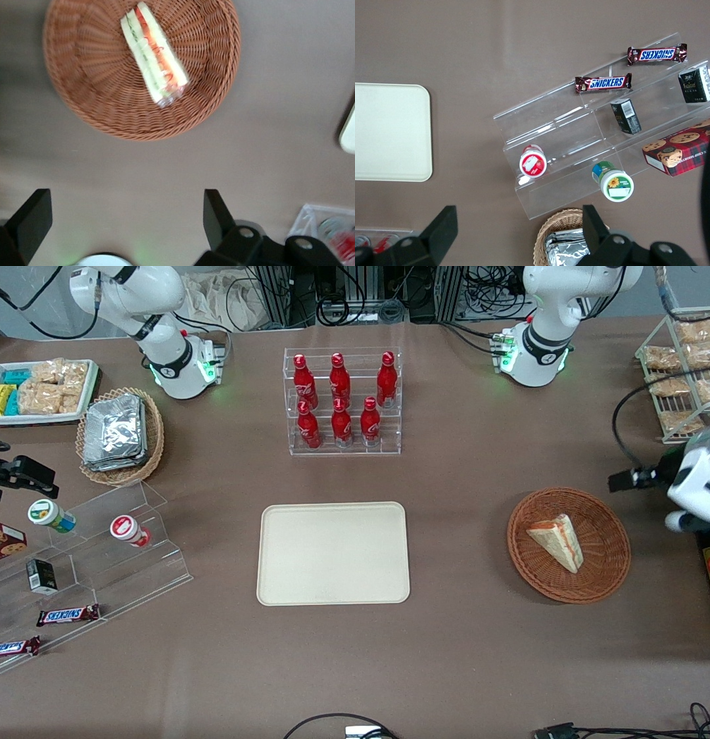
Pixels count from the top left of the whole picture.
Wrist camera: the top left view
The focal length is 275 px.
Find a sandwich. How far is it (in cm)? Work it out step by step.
Position in the image: (154, 53)
Edges: (136, 62), (170, 46)
Apparent size = sqrt((170 - 136)^2 + (62 - 46)^2) = 38 px
Real size: about 5.2 cm
Distance = focal length * real size / apparent size = 275 * 5.2 / 38 = 37.6 cm
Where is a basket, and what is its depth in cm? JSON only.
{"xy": [85, 75], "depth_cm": 46.7}
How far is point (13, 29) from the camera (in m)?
0.444
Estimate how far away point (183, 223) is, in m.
0.601
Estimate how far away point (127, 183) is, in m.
0.561
